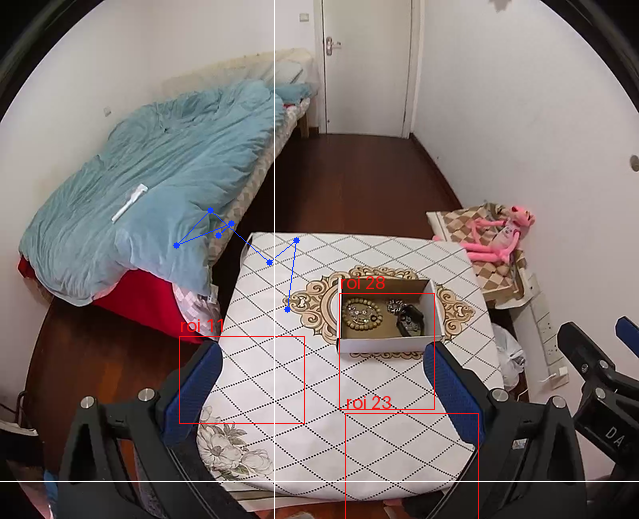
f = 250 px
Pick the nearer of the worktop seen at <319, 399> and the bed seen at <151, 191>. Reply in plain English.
Depth-wise, of the worktop seen at <319, 399> and the bed seen at <151, 191>, the nearer is the worktop.

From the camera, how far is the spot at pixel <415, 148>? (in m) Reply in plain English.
The range from the camera to the spot at pixel <415, 148> is 2.05 m.

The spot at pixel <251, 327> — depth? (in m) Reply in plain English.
The distance between the lens and the spot at pixel <251, 327> is 0.46 m.

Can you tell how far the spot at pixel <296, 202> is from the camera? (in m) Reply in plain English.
The spot at pixel <296, 202> has a depth from the camera of 1.49 m.

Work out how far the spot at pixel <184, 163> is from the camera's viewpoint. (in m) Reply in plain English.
The distance from the camera to the spot at pixel <184, 163> is 0.72 m.

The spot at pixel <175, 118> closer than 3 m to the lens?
yes

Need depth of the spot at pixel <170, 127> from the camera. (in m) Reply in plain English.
The spot at pixel <170, 127> is at a depth of 1.30 m.

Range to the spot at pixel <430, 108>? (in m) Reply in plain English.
In camera coordinates, the spot at pixel <430, 108> has a depth of 1.59 m.

